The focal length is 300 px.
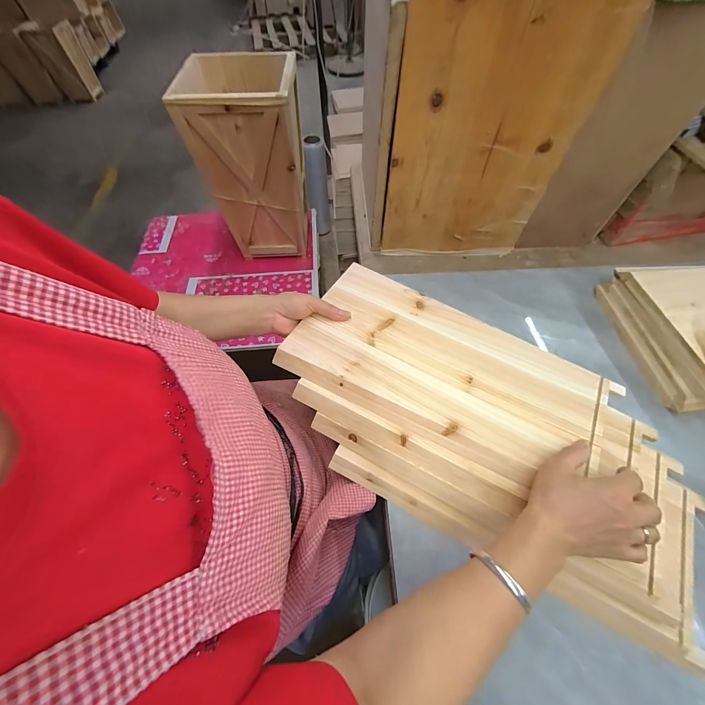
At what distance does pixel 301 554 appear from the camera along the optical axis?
0.35m

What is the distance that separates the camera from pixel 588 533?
0.29 metres

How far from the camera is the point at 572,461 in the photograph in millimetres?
340

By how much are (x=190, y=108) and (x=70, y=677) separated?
832 millimetres

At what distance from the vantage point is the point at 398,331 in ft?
1.53

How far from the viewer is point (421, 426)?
391 millimetres

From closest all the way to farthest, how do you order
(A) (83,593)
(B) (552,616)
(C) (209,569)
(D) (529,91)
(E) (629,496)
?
1. (A) (83,593)
2. (C) (209,569)
3. (E) (629,496)
4. (B) (552,616)
5. (D) (529,91)

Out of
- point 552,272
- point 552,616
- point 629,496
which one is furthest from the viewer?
point 552,272

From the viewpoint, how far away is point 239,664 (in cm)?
17.5

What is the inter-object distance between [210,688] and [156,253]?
113.8 cm

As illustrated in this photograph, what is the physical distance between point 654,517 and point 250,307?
537 mm

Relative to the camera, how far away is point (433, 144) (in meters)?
0.47

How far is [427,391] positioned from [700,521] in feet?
1.28

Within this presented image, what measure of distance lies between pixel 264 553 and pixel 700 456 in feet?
1.96

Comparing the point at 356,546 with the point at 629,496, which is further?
the point at 356,546

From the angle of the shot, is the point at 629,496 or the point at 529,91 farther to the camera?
the point at 529,91

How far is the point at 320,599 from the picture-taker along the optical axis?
384mm

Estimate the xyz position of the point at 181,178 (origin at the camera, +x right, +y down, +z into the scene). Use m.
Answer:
(-1.031, -1.045, 1.801)

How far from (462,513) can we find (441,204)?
1.677ft

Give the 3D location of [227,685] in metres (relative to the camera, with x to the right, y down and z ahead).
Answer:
(-0.067, 0.179, 0.161)

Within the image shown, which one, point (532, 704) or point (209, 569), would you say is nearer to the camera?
point (209, 569)

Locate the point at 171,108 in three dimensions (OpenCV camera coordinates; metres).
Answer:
(-0.369, -0.499, 0.611)

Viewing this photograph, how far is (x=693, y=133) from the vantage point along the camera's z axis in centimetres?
50.2
